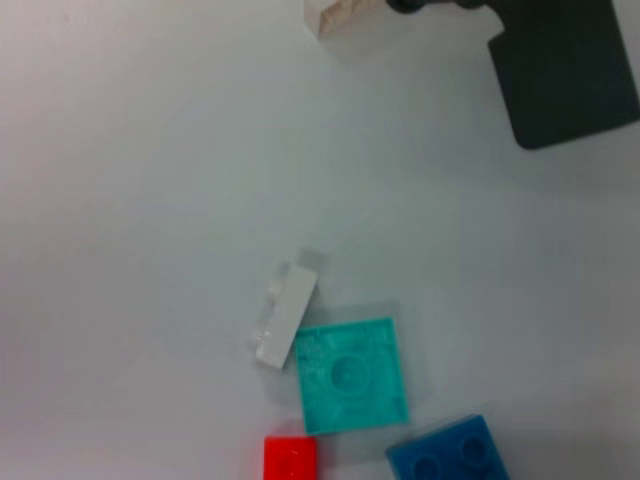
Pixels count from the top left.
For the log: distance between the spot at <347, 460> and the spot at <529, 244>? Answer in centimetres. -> 9.4 centimetres
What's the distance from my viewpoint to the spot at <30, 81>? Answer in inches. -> 8.4 inches
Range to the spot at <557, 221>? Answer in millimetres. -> 212 millimetres
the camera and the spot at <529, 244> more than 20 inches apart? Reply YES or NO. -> NO
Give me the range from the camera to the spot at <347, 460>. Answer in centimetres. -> 18.8 centimetres
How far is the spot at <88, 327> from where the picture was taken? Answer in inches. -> 7.6 inches
